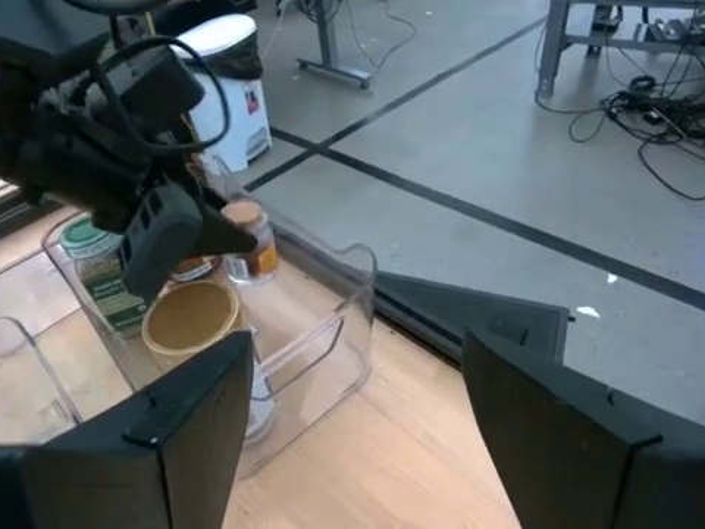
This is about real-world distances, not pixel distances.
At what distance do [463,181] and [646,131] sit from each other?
85.4cm

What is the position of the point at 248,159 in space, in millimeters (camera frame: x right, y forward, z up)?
(-536, 2401, 539)

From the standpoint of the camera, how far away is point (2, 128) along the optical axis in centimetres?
22.3

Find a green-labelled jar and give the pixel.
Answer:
(110, 287)

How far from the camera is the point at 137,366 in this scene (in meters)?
0.394

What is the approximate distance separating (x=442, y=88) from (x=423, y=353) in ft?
8.742

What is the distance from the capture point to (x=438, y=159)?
221.4 centimetres

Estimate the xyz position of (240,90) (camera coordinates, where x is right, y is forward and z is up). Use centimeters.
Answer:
(-52.5, 216.3, 80.9)

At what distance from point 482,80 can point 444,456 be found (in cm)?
281.9

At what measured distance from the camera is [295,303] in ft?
1.425

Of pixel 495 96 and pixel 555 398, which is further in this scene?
pixel 495 96

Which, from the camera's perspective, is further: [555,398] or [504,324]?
[504,324]

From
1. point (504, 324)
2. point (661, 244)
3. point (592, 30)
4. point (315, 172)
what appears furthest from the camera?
point (592, 30)

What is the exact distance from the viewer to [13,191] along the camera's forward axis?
620mm

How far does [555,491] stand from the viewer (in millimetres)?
75

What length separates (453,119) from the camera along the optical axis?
2.472 meters

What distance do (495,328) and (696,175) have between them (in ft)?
5.121

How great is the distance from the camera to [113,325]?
1.310ft
